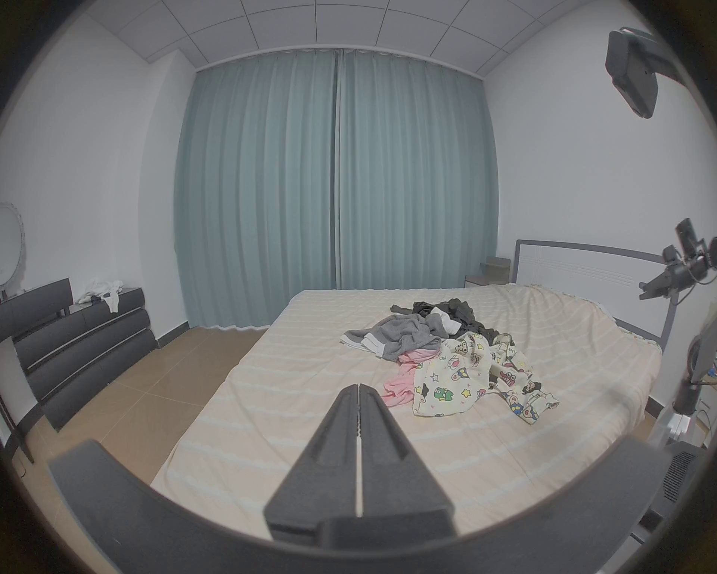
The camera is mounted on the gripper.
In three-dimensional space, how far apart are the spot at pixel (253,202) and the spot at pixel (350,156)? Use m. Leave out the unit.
0.92

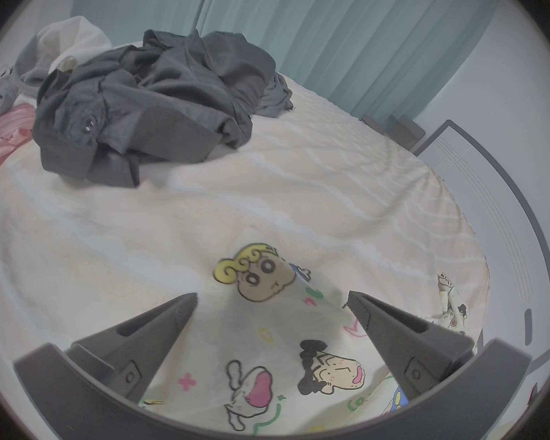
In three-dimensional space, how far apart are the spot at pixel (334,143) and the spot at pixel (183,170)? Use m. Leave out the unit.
0.32

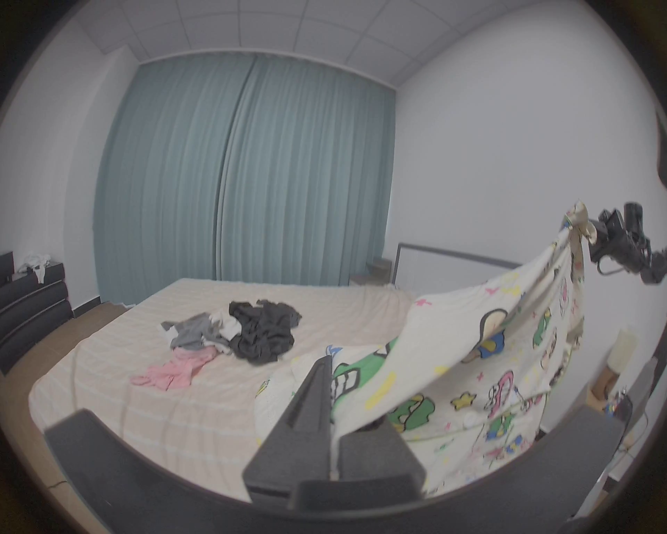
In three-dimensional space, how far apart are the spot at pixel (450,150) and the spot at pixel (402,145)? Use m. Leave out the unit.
0.76

